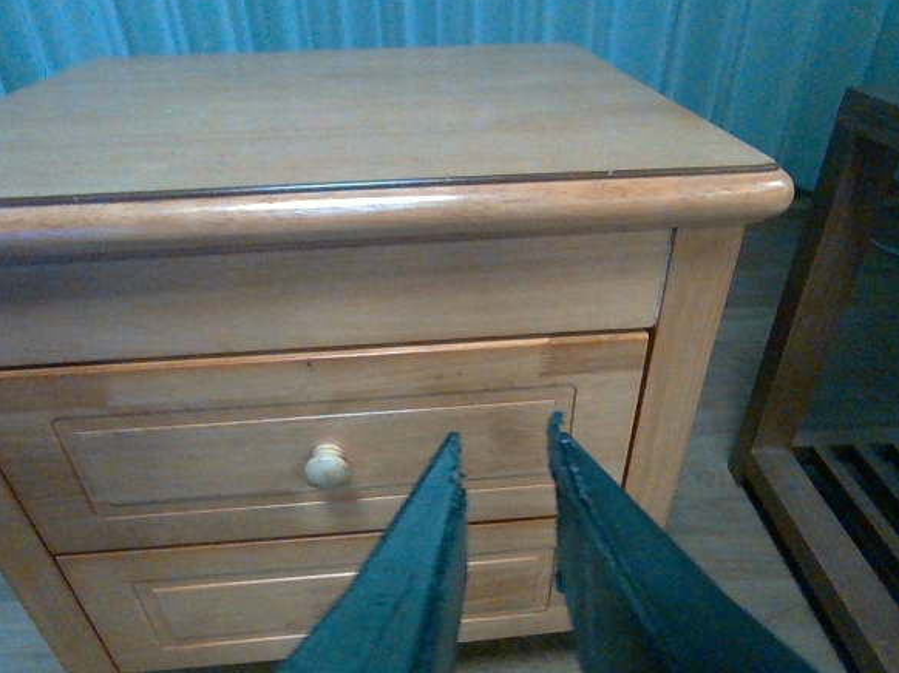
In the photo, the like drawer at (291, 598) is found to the left of the gripper.
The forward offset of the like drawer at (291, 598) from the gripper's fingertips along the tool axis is 7.8 inches.
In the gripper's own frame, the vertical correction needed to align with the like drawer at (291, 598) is 12.9 inches down.
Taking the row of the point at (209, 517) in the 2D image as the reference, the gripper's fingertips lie above it.
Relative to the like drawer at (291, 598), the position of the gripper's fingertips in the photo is higher.
